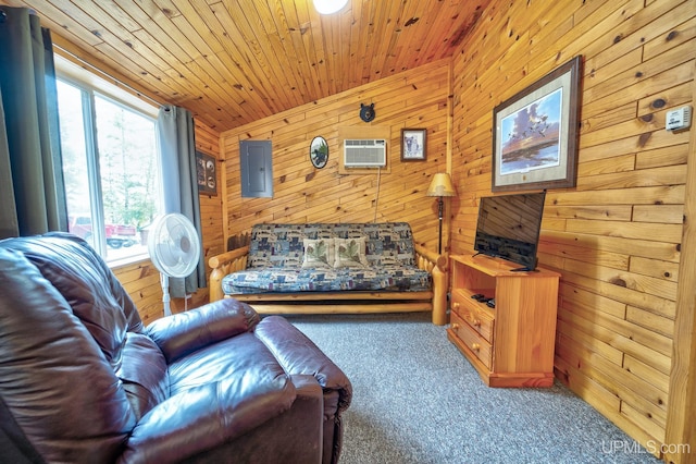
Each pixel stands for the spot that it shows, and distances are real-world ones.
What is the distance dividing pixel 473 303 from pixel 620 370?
29.7 inches

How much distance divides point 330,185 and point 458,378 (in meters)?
2.49

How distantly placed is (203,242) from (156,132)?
3.89ft

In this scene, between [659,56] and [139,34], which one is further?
[139,34]

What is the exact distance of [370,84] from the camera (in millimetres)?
3391

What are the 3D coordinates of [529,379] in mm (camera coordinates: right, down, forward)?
(1089, 887, 1659)

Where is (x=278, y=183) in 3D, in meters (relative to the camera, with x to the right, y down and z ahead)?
(-0.88, -0.62, 3.51)

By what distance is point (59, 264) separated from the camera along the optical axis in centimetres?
92

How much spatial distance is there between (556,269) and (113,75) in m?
3.36

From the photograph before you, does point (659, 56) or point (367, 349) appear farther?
point (367, 349)

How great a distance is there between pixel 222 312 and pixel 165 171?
1685 millimetres

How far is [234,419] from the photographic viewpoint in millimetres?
737

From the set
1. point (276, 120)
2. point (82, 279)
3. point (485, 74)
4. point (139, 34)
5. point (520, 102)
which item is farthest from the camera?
point (276, 120)

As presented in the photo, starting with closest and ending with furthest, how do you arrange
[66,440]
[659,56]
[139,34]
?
[66,440] → [659,56] → [139,34]

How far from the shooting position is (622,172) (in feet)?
4.46

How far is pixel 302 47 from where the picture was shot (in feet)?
7.59

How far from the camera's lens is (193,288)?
265cm

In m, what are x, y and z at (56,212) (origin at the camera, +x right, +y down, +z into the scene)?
(-1.53, -0.10, 1.44)

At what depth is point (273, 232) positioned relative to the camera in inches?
132

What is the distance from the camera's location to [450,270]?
3.25m

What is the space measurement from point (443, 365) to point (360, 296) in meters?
0.95

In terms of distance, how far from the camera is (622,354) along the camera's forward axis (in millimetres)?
1359

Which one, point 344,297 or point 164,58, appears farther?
point 344,297
